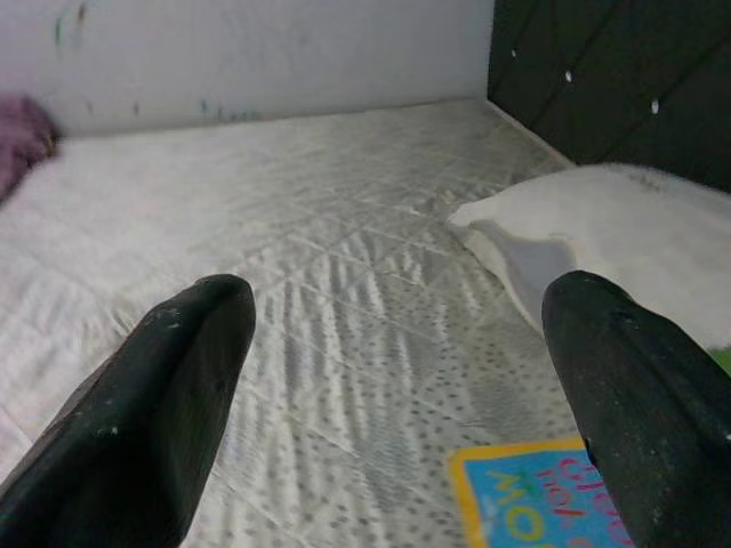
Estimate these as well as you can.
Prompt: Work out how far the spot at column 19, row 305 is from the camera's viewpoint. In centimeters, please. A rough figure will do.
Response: 71cm

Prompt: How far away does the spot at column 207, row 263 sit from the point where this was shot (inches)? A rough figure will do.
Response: 30in

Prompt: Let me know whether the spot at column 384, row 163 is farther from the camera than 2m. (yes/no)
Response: no

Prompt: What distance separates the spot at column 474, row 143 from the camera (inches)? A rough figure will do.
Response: 45in

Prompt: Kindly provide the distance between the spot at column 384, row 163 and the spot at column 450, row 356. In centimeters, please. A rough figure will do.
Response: 60cm

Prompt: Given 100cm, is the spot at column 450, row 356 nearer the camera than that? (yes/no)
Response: yes

